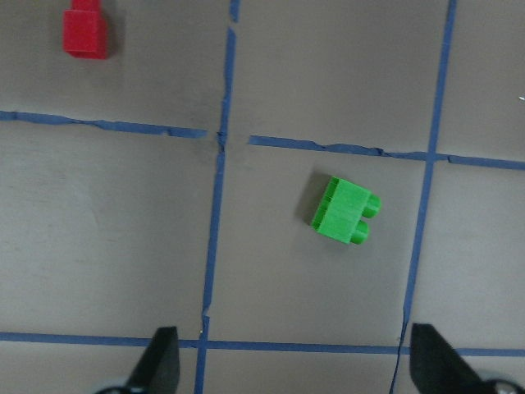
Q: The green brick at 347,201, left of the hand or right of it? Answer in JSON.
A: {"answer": "right"}
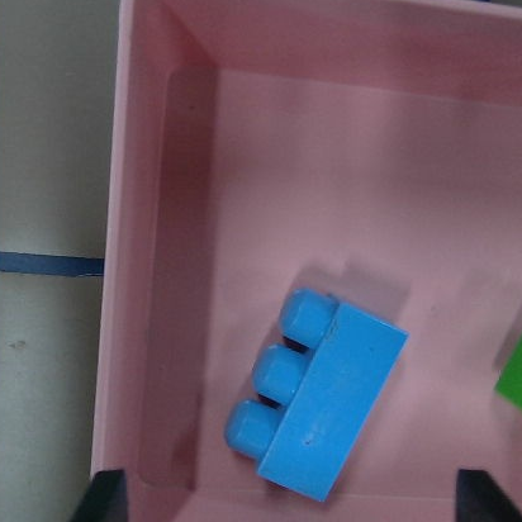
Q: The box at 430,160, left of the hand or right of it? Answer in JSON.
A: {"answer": "right"}
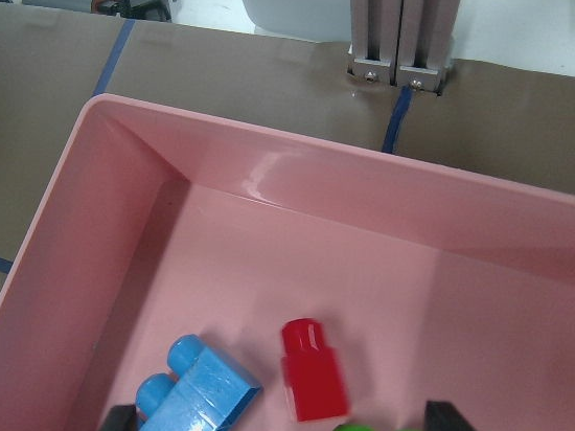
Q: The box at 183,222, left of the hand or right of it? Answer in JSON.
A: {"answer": "left"}
